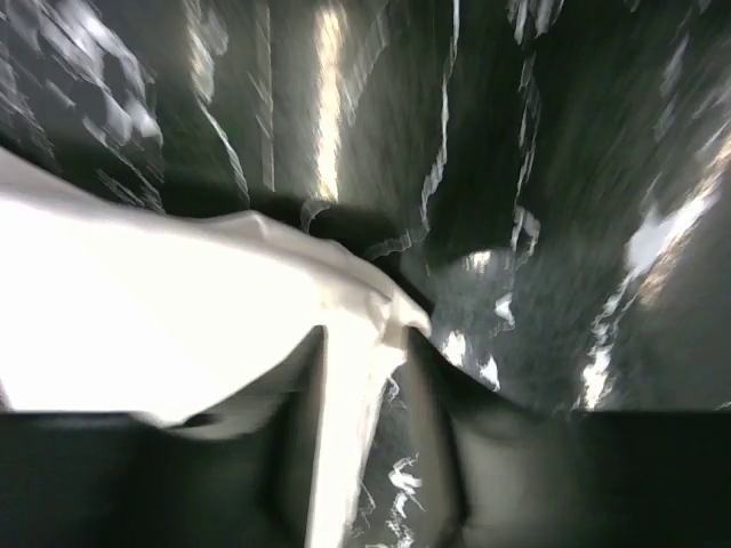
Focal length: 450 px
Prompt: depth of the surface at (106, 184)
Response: approximately 7.3 in

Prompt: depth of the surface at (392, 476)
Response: approximately 10.0 in

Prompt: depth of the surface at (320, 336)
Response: approximately 5.3 in

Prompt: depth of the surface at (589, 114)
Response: approximately 4.7 in

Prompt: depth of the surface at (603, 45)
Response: approximately 4.3 in

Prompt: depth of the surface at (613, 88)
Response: approximately 4.5 in

